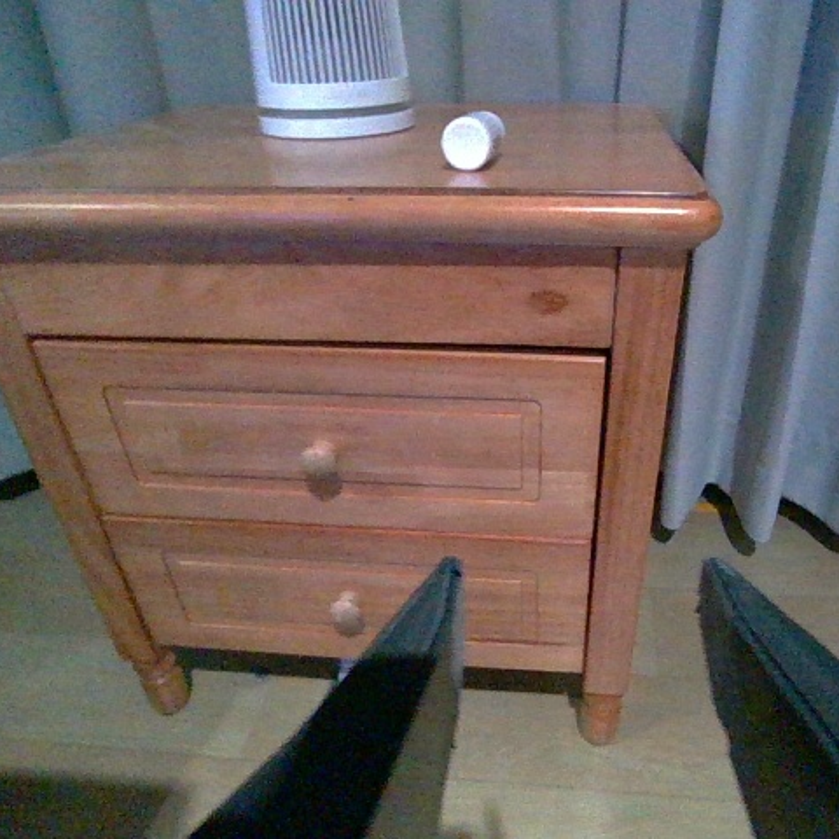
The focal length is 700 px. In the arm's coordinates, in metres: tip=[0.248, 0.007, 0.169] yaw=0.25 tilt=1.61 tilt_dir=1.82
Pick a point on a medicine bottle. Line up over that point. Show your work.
Medicine bottle: at (472, 138)
Going straight down, the gripper lands: below the picture
Error right in the picture ~ -0.038 m
Error up in the picture ~ 0.370 m
Picture right, in the arm's axes = (cos(yaw), sin(yaw)) = (cos(0.25), sin(0.25)) = (0.969, 0.247)
Picture up, in the arm's axes = (-sin(yaw), cos(yaw)) = (-0.247, 0.969)
Move = error right * picture right + error up * picture up = -0.038 * (0.969, 0.247) + 0.370 * (-0.247, 0.969) = (-0.128, 0.349) m
Target = tip + move = (0.248, 0.007) + (-0.128, 0.349) = (0.120, 0.356) m
Length of the move = sqrt((-0.128)**2 + 0.349**2) = 0.372 m
Lined up to begin with (within 0.02 m)? 0.372 >= 0.02, so no
